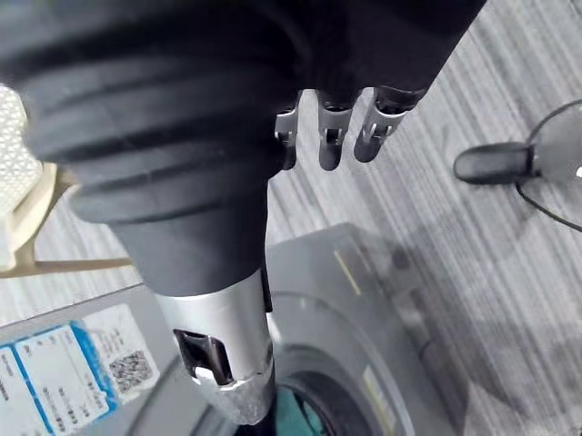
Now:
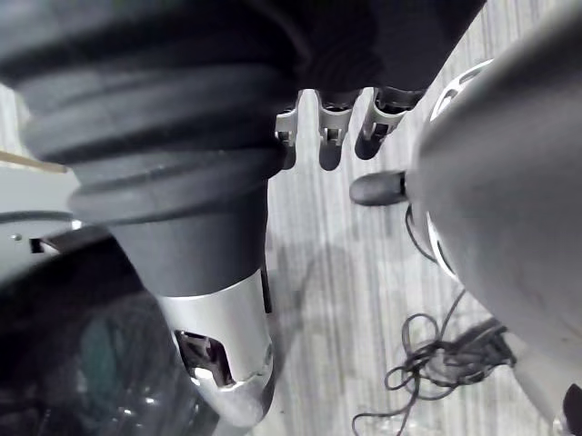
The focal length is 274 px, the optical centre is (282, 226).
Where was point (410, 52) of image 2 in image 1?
on the gripper
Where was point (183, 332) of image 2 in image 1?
on the gripper
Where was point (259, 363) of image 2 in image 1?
on the gripper
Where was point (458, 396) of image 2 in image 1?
out of view
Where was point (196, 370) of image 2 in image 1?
on the gripper
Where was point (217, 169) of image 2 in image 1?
on the gripper
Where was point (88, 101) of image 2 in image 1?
on the gripper
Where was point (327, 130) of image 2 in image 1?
on the gripper
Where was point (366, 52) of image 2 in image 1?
on the gripper
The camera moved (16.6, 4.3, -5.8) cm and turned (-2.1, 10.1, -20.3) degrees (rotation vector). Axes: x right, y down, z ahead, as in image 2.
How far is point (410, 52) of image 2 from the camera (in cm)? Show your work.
Same point in image 1: it moves with the camera, so can't triangulate
Estimated depth ≈ 7.8 cm
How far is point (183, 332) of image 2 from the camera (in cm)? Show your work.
Same point in image 1: it moves with the camera, so can't triangulate
Estimated depth ≈ 6.2 cm
